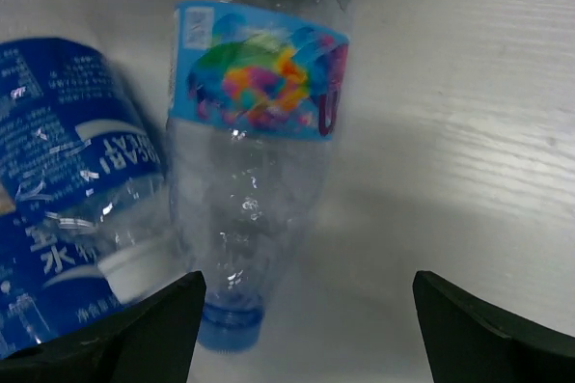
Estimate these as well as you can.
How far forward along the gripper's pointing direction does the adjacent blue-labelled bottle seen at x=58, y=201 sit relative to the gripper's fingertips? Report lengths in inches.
1.2 inches
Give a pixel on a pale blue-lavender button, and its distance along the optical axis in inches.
not in the image
